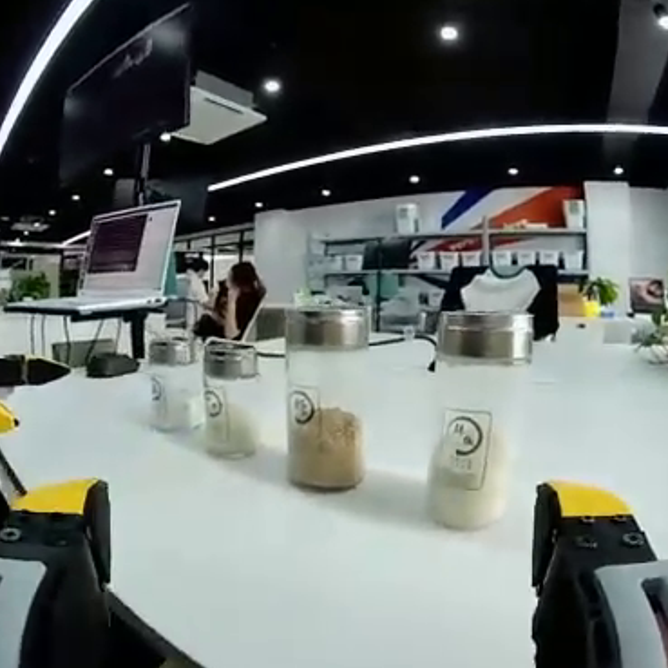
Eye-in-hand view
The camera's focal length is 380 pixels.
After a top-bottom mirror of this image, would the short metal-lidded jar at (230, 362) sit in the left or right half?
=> left
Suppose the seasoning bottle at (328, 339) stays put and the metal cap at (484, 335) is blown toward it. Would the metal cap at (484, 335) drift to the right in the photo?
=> no
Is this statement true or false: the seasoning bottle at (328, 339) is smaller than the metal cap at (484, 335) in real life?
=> false
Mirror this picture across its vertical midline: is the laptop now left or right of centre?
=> right
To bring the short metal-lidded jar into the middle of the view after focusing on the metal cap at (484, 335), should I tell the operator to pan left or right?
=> left
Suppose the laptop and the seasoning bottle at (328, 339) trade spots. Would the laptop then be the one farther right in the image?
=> yes
